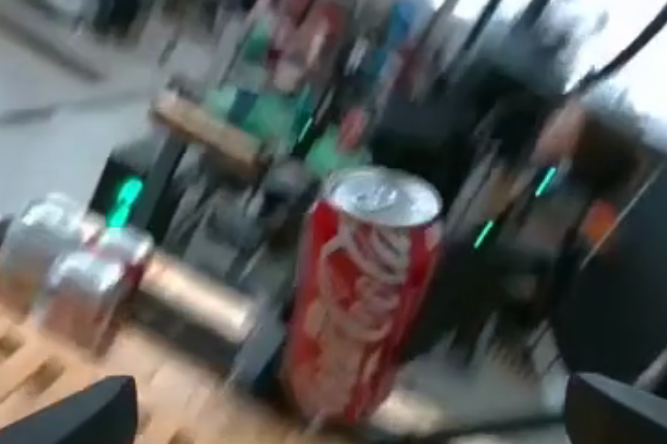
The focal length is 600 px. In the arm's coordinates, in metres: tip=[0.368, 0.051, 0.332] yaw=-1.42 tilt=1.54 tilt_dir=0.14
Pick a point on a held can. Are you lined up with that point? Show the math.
Held can: at (356, 295)
Where the gripper would land if lowered straight down: below the image
Gap right in the image ≈ 0.026 m
Gap up in the image ≈ 0.136 m
Image right, in the arm's axes = (cos(yaw), sin(yaw)) = (cos(-1.42), sin(-1.42)) = (0.150, -0.989)
Image up, in the arm's axes = (-sin(yaw), cos(yaw)) = (0.989, 0.150)
Move = gap right × image right + gap up × image up = 0.026 × (0.150, -0.989) + 0.136 × (0.989, 0.150) = (0.138, -0.005) m
New position = tip + move = (0.368, 0.051) + (0.138, -0.005) = (0.506, 0.046) m
Distance to move = √(0.138² + (-0.005)²) = 0.138 m
Lined up (within 0.02 m)? 0.138 ≥ 0.02, so no
